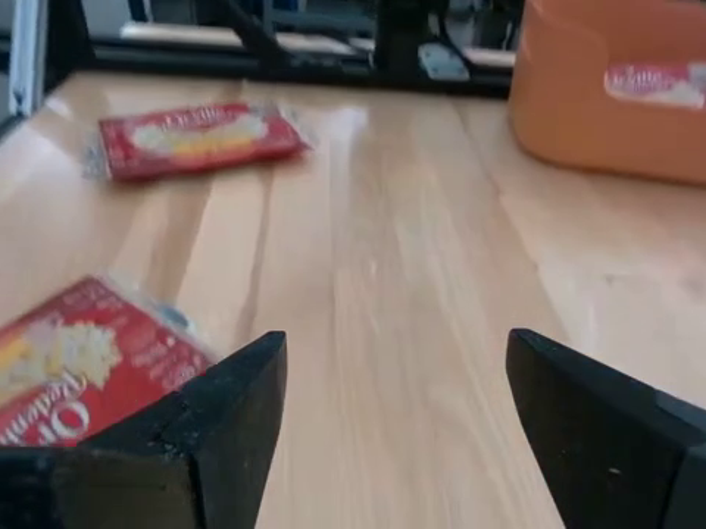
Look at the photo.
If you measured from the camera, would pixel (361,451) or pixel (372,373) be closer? pixel (361,451)
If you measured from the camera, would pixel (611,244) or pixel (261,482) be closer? pixel (261,482)
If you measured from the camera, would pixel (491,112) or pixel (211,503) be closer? pixel (211,503)
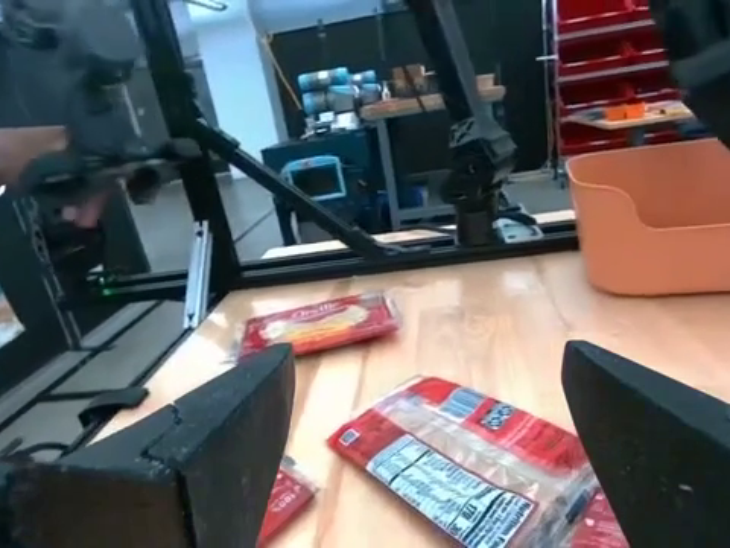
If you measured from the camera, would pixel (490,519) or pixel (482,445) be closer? pixel (490,519)
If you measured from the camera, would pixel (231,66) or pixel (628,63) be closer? pixel (628,63)
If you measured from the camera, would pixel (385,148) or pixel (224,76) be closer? pixel (385,148)
